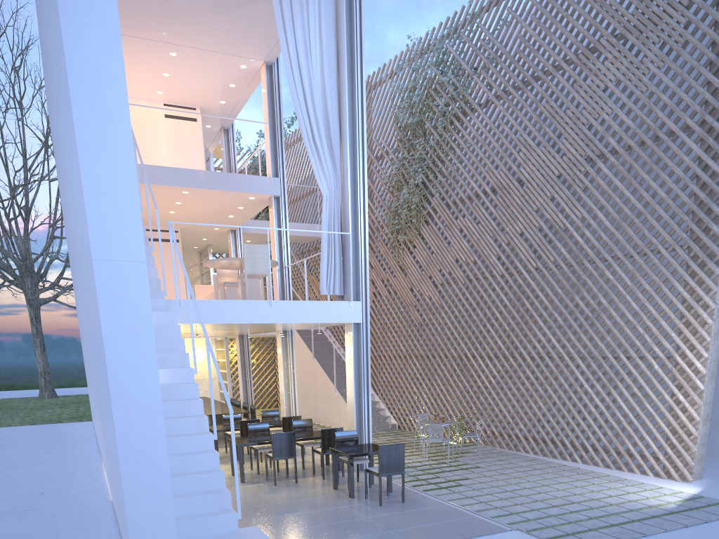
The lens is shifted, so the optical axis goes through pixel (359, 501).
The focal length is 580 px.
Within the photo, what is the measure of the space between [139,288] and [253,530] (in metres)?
1.30

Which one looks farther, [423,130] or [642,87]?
[423,130]

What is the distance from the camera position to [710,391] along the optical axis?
13.9 ft

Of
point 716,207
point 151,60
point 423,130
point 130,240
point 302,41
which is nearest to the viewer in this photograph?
point 130,240

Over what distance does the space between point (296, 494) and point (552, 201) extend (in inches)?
135

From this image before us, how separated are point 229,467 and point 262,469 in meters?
0.33

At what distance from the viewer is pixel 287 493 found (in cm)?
429

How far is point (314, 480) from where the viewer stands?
4.69m

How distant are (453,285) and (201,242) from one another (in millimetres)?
4285

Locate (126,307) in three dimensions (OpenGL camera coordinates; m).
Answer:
(-0.90, 0.75, -2.23)

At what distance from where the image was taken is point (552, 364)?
17.1ft

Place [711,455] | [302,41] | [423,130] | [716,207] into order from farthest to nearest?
[423,130], [711,455], [302,41], [716,207]

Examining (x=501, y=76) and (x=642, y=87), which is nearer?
(x=642, y=87)

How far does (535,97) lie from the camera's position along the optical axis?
493cm

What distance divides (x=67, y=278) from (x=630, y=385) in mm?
13472

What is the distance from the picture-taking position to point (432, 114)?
6.05m

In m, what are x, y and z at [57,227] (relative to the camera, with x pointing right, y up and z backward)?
(-6.35, 5.76, -12.14)

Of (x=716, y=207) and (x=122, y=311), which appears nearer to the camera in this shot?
(x=122, y=311)

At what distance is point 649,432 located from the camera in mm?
4588

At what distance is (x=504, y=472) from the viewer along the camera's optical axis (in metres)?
4.80

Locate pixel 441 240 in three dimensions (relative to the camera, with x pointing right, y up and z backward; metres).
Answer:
(0.88, 2.81, -6.21)

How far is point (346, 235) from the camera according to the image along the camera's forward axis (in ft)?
14.8

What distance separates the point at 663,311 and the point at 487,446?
2175 mm
